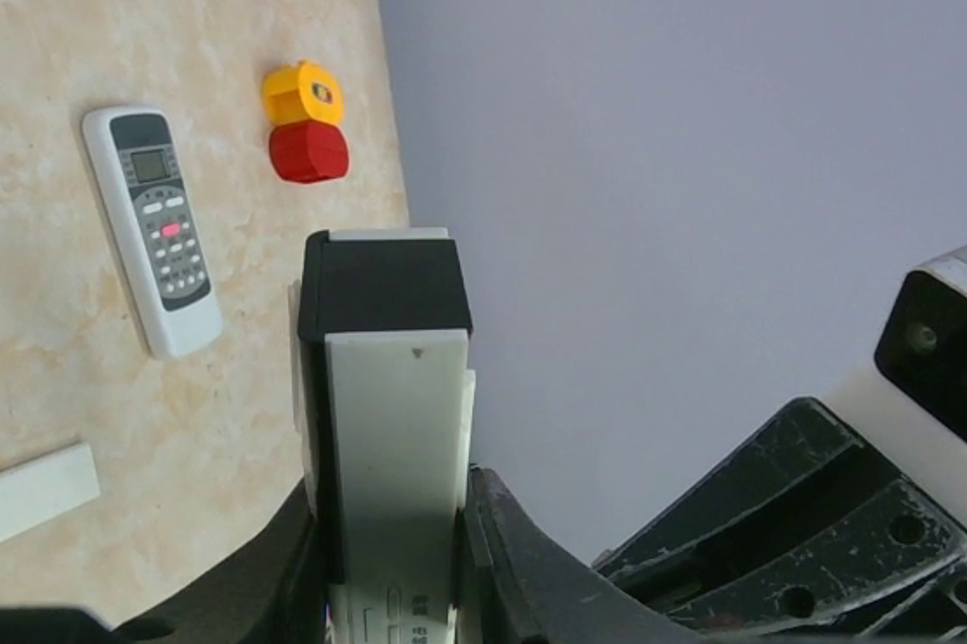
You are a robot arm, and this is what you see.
To get my fingers lined up with the remote control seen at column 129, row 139, which way and how far do I move sideways, in cm? That's 14.2 centimetres left.
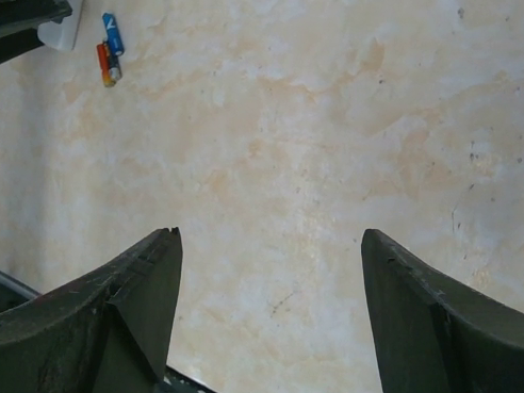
To get my fingers lined up with the blue battery, which way and how far do I move sideways, in cm? That's 15.3 centimetres left.
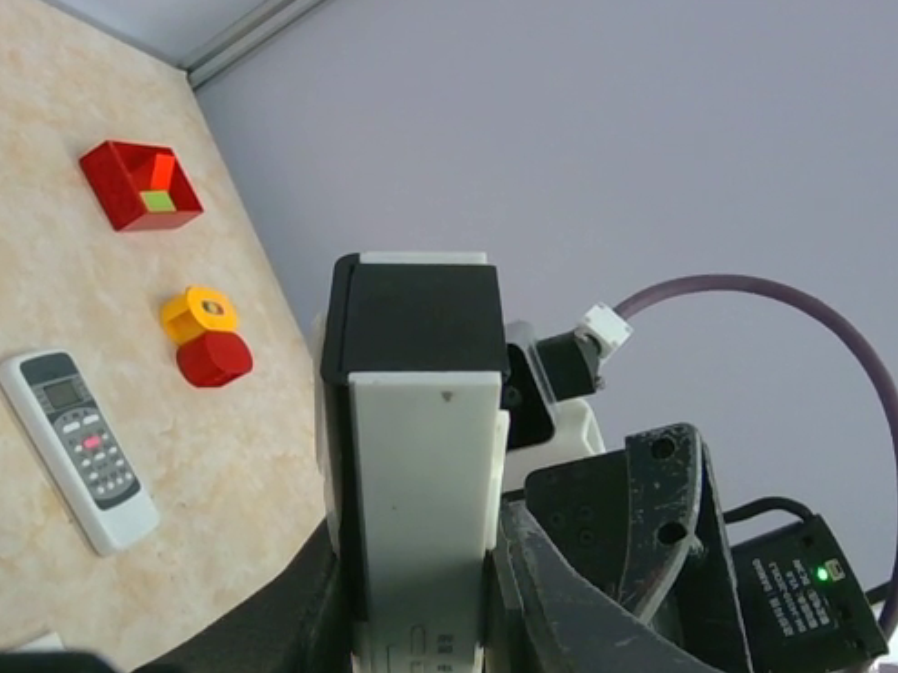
To get my fingers lined up with the remote, which way and how far do I move sideways, in cm? That's 23.3 centimetres left.
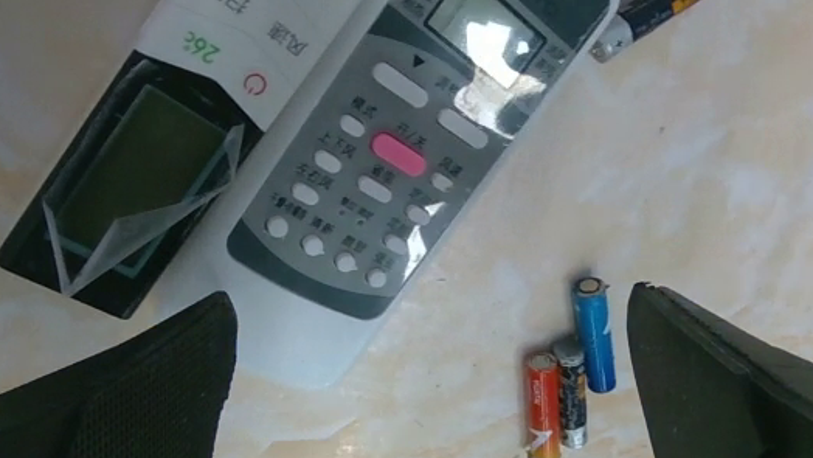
To get my fingers lined up with the blue battery, which way and how far do I move sideways, in cm? That's 4.7 centimetres right.
